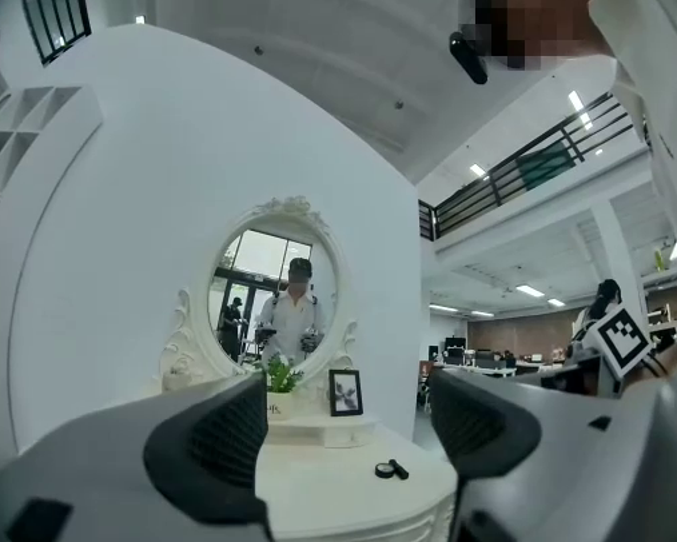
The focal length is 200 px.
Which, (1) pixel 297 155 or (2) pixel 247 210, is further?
(1) pixel 297 155

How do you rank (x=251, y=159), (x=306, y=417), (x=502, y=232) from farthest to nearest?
(x=502, y=232) → (x=251, y=159) → (x=306, y=417)

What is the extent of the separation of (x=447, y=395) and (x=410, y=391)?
97.0 cm

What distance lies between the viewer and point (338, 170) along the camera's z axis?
100.6cm

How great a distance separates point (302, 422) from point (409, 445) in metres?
0.379

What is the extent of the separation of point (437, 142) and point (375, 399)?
567.0 cm

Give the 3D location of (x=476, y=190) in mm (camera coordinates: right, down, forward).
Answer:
(2551, -1530, 3127)

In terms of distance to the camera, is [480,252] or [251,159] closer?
[251,159]

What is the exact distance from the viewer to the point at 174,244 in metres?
0.610

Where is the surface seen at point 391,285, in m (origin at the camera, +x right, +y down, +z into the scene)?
(0.254, 0.068, 0.936)

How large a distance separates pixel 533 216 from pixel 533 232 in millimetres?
215

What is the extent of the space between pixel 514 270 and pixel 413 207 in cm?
424.9

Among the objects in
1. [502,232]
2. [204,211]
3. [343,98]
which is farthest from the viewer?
[343,98]

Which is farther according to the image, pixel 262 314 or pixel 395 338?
pixel 395 338

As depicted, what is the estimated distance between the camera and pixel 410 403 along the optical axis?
0.813 metres

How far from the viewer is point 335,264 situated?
0.822m

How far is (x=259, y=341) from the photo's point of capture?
2.208 ft

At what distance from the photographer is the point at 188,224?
25.49 inches

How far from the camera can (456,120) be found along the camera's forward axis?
356.9 cm

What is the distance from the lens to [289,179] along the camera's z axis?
2.848ft

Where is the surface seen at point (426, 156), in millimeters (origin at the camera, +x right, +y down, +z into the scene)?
(2283, -3037, 4590)

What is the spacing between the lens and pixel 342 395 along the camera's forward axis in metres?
0.630

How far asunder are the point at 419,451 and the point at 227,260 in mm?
931
